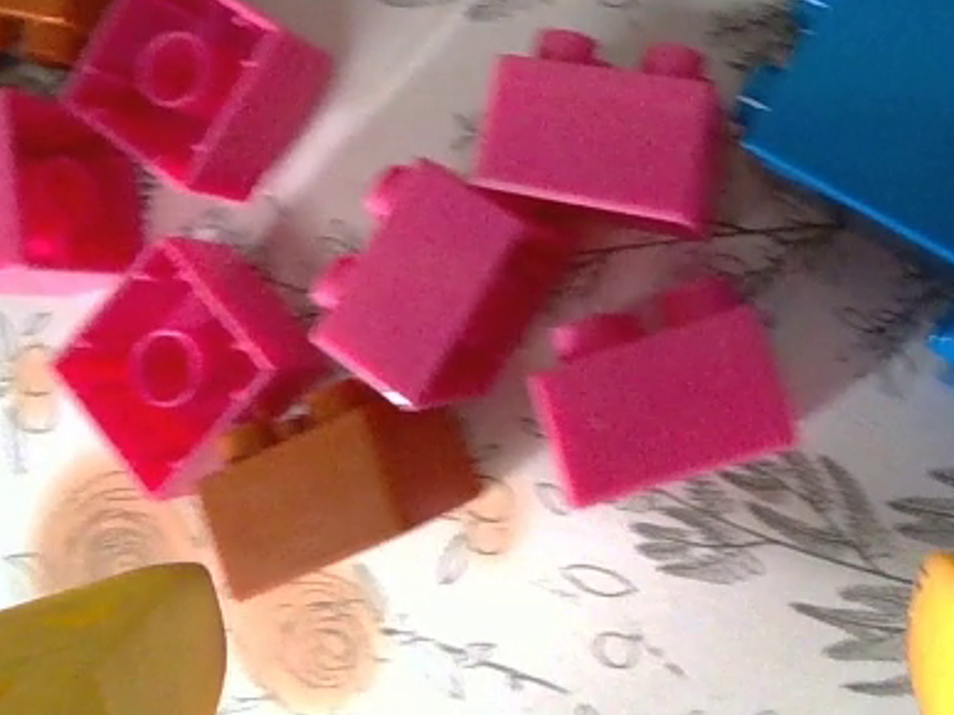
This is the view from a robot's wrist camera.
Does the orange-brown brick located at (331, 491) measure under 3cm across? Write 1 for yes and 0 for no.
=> 1
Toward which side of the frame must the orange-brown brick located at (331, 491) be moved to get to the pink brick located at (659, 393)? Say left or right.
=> right
